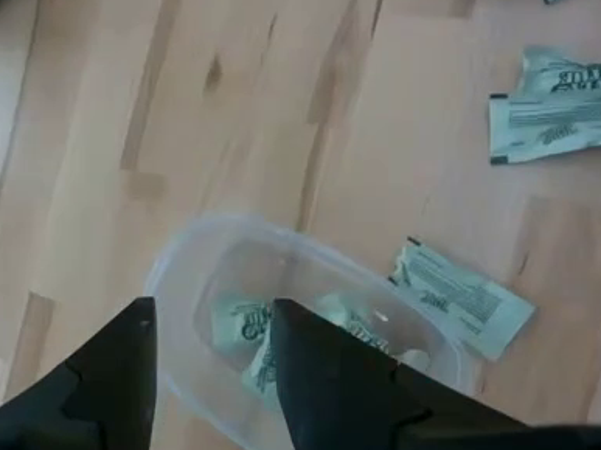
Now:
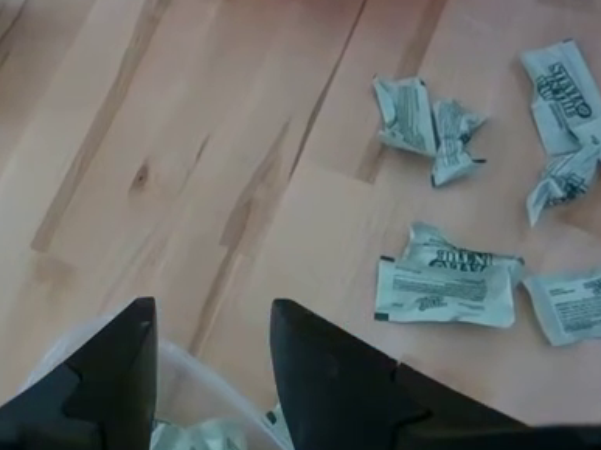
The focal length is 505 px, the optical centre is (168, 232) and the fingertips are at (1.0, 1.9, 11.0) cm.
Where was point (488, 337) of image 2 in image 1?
out of view
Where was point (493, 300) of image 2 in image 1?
out of view
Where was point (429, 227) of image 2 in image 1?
[546, 50]
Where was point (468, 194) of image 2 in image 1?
[592, 0]
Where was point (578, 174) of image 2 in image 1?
out of view
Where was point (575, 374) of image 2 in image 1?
out of view
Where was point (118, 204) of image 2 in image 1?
[195, 106]
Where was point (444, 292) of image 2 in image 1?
[573, 118]
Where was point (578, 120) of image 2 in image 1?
out of view
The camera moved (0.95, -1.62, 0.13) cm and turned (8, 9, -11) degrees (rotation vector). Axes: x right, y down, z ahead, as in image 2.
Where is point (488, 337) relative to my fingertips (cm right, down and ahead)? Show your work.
Same point in image 1: out of view, so can't triangulate
Estimated depth ≈ 24.5 cm
Right of the camera ≈ 15.7 cm
Down from the camera ≈ 5.1 cm
From the fingertips = (right, down, depth) - fingertips = (15.7, 5.1, 24.5) - (1.0, 1.9, 11.0) = (14.7, 3.2, 13.5) cm
Would the fingertips close on that exact spot? no
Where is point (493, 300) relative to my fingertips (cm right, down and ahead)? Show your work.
Same point in image 1: out of view, so can't triangulate
Estimated depth ≈ 23.9 cm
Right of the camera = (x - centre x) × depth / focal length = (493 - 168) × 23.9 / 505 = 15.4 cm
Down from the camera = (y - centre y) × depth / focal length = (300 - 232) × 23.9 / 505 = 3.2 cm
From the fingertips = (right, down, depth) - fingertips = (15.4, 3.2, 23.9) - (1.0, 1.9, 11.0) = (14.4, 1.3, 12.9) cm
Would the fingertips close on that exact spot? no
